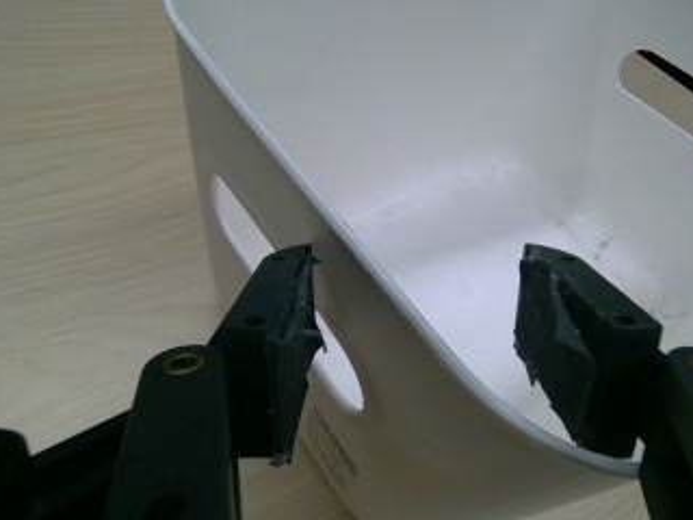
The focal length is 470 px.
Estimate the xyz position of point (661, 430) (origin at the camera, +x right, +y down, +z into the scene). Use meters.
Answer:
(0.046, 0.025, 0.065)

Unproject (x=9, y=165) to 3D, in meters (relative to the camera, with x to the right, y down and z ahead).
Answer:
(-0.197, -0.055, 0.289)

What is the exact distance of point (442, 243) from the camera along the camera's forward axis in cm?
28.0

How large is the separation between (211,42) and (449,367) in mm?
174

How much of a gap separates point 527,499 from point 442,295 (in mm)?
181

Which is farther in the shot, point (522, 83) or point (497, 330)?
point (522, 83)

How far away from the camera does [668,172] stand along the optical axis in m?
0.263

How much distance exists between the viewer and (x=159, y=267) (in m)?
0.257

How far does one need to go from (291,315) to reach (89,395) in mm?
170

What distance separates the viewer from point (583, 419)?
74mm

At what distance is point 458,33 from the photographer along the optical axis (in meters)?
0.262

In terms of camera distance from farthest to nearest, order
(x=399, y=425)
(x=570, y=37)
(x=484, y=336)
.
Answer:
(x=570, y=37) → (x=484, y=336) → (x=399, y=425)

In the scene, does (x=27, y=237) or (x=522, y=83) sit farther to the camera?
(x=522, y=83)

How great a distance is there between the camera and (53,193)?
28.0 centimetres

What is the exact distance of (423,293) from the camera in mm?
257

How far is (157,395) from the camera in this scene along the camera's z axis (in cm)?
6.2

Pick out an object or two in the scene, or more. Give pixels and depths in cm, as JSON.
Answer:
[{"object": "white tub", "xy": [278, 196], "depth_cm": 11.7}]

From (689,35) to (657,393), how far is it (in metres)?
0.264
